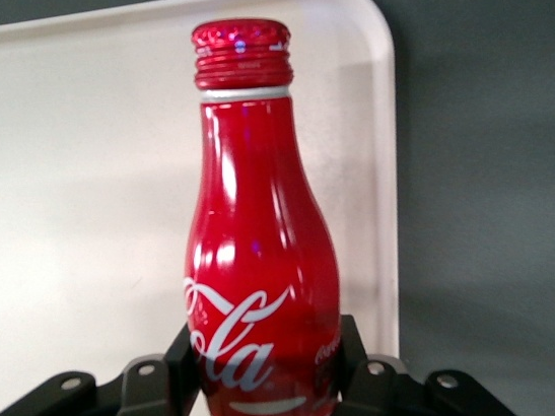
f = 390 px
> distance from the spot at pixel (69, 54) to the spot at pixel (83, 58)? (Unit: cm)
0.9 cm
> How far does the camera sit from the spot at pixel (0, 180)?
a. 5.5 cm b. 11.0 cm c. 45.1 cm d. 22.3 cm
d.
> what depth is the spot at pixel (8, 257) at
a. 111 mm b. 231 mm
b.
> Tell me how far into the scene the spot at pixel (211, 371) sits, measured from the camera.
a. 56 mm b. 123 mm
b.
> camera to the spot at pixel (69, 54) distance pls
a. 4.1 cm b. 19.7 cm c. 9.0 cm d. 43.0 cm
b.
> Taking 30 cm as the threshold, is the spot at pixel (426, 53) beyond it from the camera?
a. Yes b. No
b.
